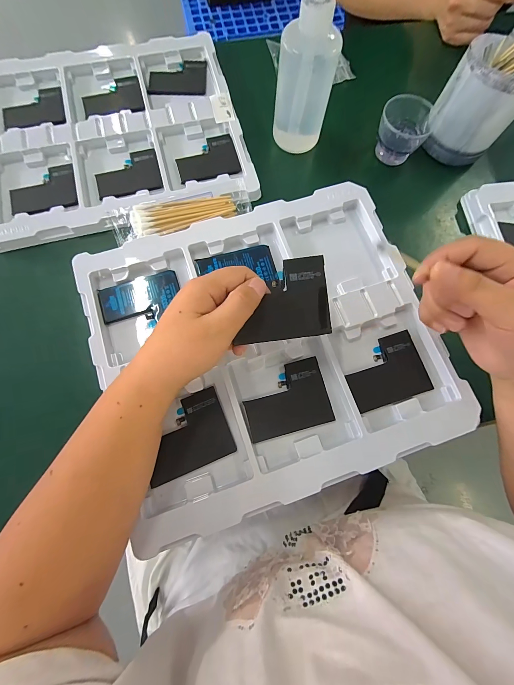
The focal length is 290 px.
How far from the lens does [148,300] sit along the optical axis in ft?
0.925

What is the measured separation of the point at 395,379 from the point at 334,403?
6.8 centimetres

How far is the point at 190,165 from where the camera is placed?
363 millimetres

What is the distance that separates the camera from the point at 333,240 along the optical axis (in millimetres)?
312

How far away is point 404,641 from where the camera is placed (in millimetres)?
159

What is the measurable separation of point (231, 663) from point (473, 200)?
494mm

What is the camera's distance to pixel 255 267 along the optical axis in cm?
29.4

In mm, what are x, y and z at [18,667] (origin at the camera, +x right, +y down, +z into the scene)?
(-124, 169, 148)

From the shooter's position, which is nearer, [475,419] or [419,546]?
[419,546]

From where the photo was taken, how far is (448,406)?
25.9 cm

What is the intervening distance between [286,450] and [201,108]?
0.432 meters

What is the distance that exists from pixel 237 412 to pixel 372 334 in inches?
6.07

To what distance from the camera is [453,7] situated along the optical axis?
392 millimetres

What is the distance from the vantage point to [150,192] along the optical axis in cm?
34.1

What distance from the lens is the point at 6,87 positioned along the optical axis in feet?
1.229

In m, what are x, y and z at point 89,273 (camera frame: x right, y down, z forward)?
(-0.164, -0.068, 0.278)

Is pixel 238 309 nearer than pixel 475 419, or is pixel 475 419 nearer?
pixel 238 309

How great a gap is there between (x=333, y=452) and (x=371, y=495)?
0.132 meters

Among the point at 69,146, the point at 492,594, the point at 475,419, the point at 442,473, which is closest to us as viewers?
the point at 492,594

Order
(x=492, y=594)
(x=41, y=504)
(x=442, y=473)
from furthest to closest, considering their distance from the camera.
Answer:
1. (x=442, y=473)
2. (x=41, y=504)
3. (x=492, y=594)

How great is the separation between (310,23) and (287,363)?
0.320m

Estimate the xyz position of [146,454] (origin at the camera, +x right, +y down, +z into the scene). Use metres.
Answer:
(-0.082, 0.084, 0.212)

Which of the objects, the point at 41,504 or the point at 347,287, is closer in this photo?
the point at 41,504
